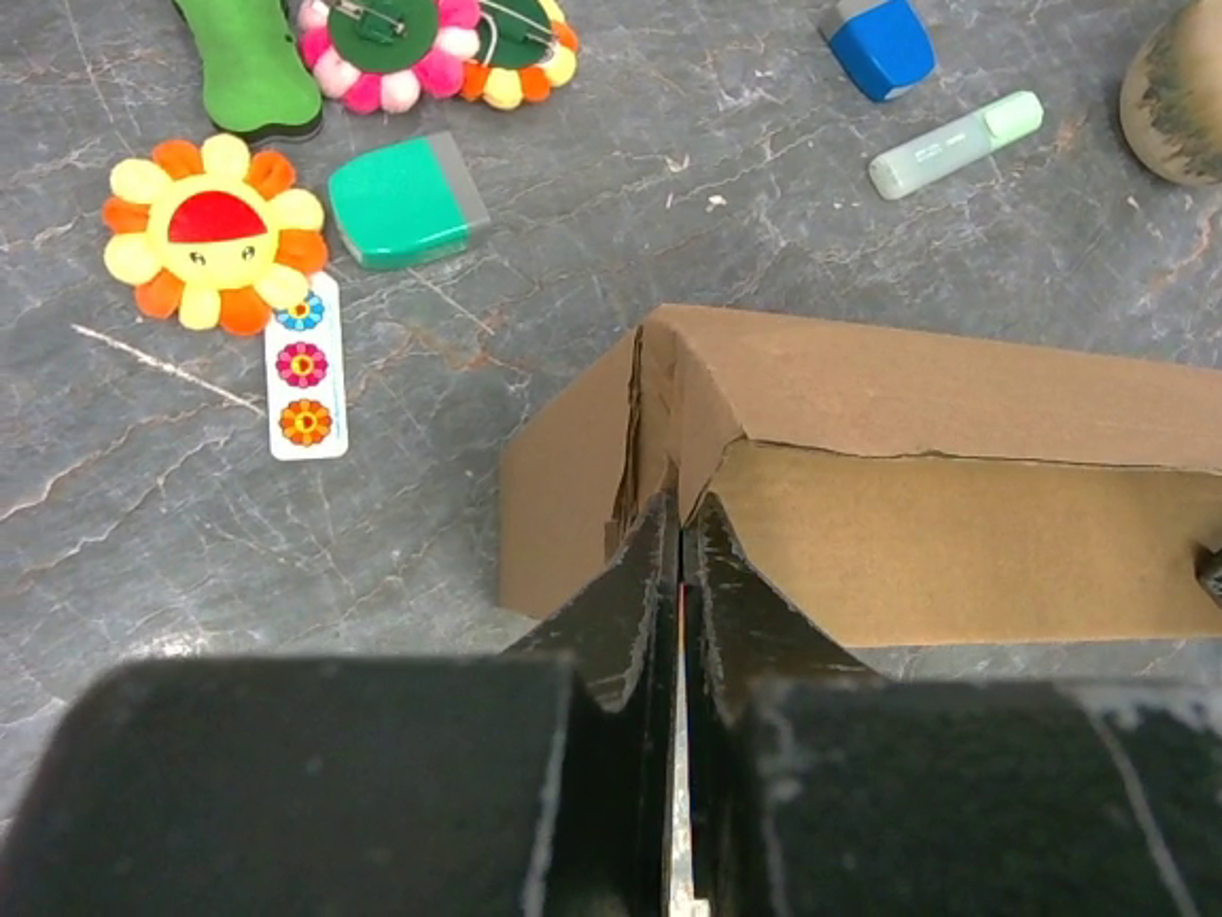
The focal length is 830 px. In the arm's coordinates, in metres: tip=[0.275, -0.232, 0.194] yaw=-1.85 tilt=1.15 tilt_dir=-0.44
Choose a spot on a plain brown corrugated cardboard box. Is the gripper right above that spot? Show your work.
Plain brown corrugated cardboard box: at (802, 412)
Where the gripper would land: (594, 543)
Gap right in the image ≈ 0.011 m
Gap up in the image ≈ 0.013 m
Image right, in the arm's axes = (cos(yaw), sin(yaw)) = (cos(-1.85), sin(-1.85)) = (-0.276, -0.961)
Image up, in the arm's axes = (-sin(yaw), cos(yaw)) = (0.961, -0.276)
Move = gap right × image right + gap up × image up = 0.011 × (-0.276, -0.961) + 0.013 × (0.961, -0.276) = (0.009, -0.014) m
New position = tip + move = (0.275, -0.232) + (0.009, -0.014) = (0.284, -0.246) m
Length of the move = √(0.009² + (-0.014)²) = 0.017 m
Lined up (within 0.02 m)? 0.017 < 0.02, so yes
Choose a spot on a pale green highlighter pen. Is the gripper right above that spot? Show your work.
Pale green highlighter pen: at (1002, 122)
Where the gripper would land: (594, 543)
Gap right in the image ≈ 0.236 m
Gap up in the image ≈ 0.232 m
Image right, in the arm's axes = (cos(yaw), sin(yaw)) = (cos(-1.85), sin(-1.85)) = (-0.276, -0.961)
Image up, in the arm's axes = (-sin(yaw), cos(yaw)) = (0.961, -0.276)
Move = gap right × image right + gap up × image up = 0.236 × (-0.276, -0.961) + 0.232 × (0.961, -0.276) = (0.158, -0.291) m
New position = tip + move = (0.275, -0.232) + (0.158, -0.291) = (0.433, -0.523) m
Length of the move = √(0.158² + (-0.291)²) = 0.331 m
Lined up (within 0.02 m)? 0.331 ≥ 0.02, so no
